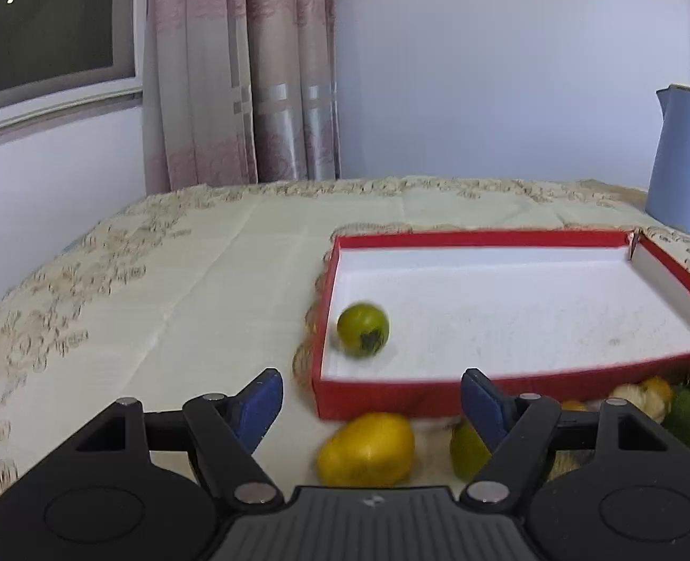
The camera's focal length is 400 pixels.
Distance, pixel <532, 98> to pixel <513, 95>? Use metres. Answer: 0.058 m
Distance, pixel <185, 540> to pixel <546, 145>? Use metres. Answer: 1.270 m
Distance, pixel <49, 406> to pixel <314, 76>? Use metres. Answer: 1.093 m
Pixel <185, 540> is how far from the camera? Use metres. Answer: 0.047 m
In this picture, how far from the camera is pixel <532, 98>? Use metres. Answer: 1.007 m
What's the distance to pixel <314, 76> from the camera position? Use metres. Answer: 1.057 m
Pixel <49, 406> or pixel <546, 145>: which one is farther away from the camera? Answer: pixel <546, 145>
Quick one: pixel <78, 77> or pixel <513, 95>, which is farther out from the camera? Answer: pixel <513, 95>
